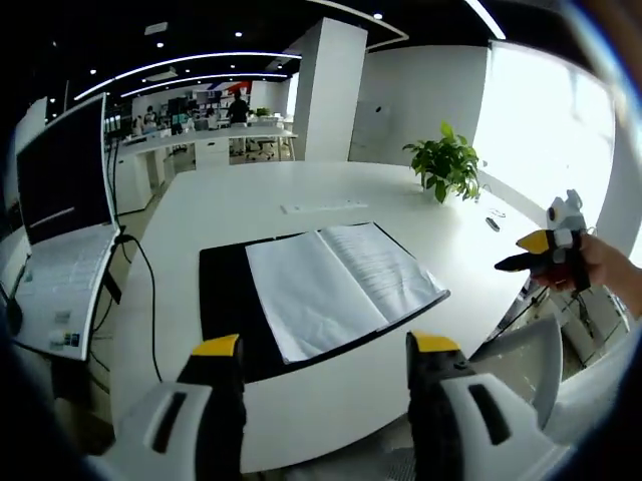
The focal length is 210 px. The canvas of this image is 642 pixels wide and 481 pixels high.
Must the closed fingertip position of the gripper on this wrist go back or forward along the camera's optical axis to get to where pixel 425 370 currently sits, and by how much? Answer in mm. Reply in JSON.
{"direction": "back", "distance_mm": 48}

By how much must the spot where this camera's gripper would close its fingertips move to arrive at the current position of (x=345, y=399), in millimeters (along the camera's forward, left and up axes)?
(110, -25, -156)

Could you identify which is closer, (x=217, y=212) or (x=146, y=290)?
(x=146, y=290)

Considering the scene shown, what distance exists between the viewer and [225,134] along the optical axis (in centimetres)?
209.0

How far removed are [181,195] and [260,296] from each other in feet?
1.945

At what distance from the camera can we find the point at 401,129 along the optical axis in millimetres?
2757

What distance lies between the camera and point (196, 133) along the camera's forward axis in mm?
2320

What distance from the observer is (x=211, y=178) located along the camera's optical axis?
0.824 meters

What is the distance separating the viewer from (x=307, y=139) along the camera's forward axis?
2.714 m

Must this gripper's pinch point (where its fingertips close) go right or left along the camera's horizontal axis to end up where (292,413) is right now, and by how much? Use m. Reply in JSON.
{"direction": "left", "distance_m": 0.044}

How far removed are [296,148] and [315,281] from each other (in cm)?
303.3

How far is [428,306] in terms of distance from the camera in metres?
0.378

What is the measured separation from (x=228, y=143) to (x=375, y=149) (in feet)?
7.874

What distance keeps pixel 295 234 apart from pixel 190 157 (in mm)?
5021

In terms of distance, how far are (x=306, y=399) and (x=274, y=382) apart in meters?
0.050

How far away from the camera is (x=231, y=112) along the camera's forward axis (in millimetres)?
3610

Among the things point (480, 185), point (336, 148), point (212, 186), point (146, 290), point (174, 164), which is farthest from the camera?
point (174, 164)

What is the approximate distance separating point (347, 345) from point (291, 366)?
94 mm

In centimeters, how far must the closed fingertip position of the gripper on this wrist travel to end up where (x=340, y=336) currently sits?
21.2

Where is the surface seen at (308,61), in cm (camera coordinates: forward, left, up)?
(221.3, 22.6, 257.0)

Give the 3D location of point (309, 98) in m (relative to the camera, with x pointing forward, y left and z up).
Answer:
(2.407, 0.201, 1.937)

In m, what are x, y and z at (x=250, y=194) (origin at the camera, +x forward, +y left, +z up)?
(0.711, 0.264, 0.164)

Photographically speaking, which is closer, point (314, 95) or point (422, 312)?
point (422, 312)

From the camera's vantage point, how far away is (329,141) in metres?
2.892

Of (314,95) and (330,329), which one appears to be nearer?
(330,329)

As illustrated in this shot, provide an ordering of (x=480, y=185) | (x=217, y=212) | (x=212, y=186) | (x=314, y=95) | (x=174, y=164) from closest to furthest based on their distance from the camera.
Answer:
1. (x=217, y=212)
2. (x=212, y=186)
3. (x=480, y=185)
4. (x=314, y=95)
5. (x=174, y=164)

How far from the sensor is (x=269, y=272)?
1.347 ft
